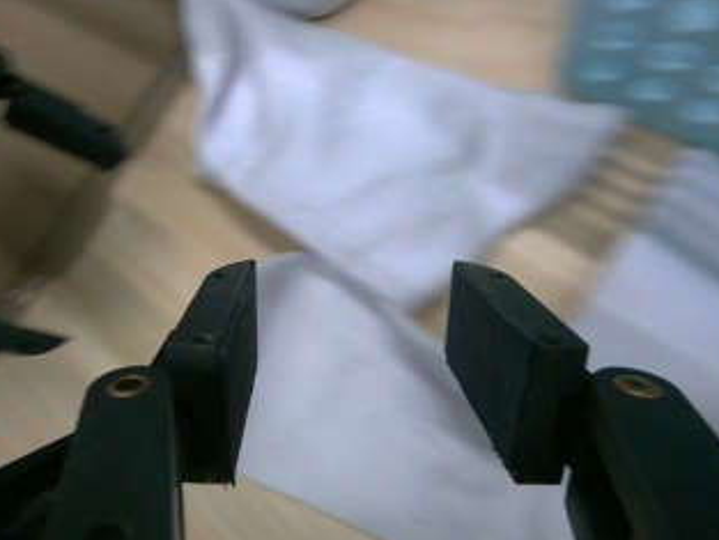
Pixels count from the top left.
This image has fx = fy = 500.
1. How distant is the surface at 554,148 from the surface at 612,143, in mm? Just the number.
17
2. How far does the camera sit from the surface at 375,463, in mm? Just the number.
161
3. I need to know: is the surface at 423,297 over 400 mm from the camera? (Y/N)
N
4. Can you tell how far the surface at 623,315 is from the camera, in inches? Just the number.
6.2
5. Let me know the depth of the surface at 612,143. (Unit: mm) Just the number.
171
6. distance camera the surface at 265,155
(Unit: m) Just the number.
0.197
